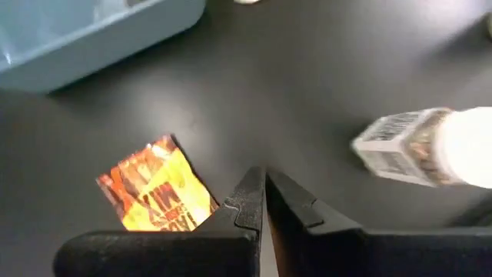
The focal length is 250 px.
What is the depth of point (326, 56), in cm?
24.2
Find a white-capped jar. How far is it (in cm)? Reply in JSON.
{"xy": [430, 146], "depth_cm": 15.0}
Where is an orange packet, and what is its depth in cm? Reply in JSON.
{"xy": [157, 191], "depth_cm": 21.2}
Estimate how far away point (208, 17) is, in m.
0.237
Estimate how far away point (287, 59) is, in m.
0.239
